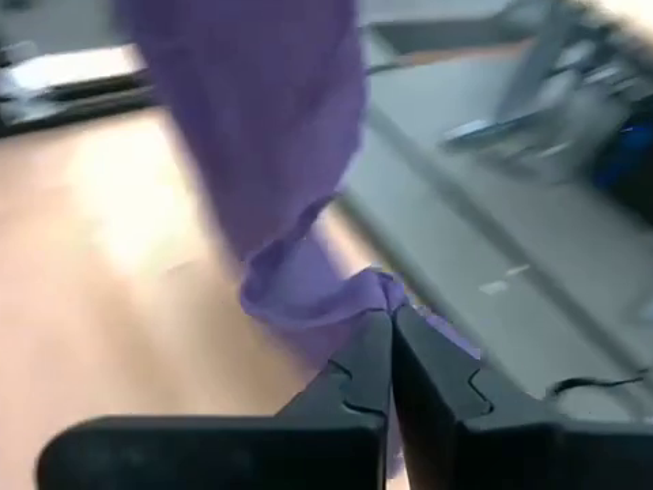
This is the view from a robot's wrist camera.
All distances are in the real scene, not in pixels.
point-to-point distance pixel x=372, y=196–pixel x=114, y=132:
1.29 meters
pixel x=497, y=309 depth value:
1.61 meters
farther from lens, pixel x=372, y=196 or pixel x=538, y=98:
pixel x=538, y=98
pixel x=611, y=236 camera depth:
1.96 meters
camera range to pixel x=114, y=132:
0.68 meters
